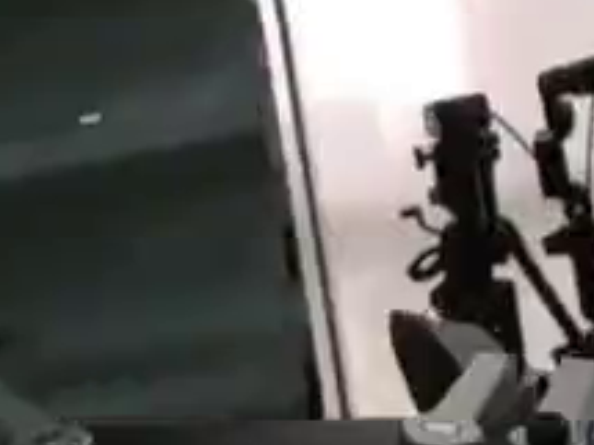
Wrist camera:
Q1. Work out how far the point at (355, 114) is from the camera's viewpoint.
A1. 1.71 m

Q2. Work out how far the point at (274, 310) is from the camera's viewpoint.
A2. 1.56 m

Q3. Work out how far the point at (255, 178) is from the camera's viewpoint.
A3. 1.55 m

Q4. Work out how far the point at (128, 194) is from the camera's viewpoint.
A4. 1.56 m

